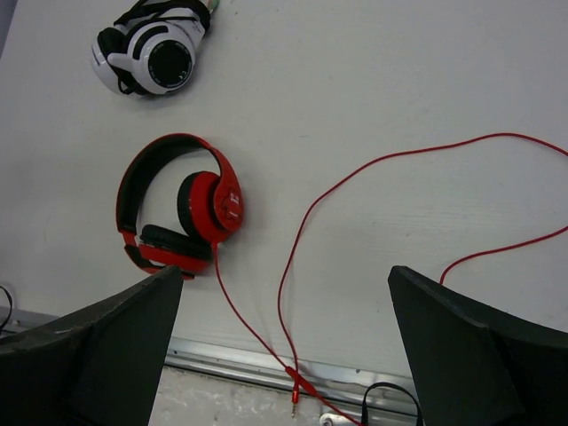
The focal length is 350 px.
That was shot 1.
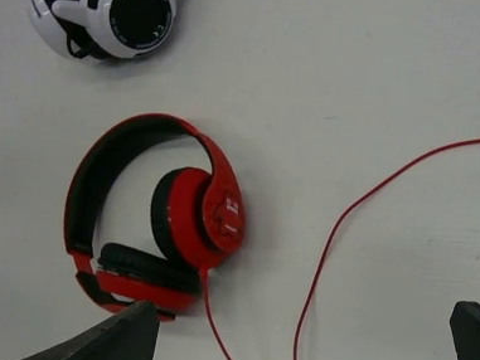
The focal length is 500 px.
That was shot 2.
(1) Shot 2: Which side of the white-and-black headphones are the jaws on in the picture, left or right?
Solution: Right
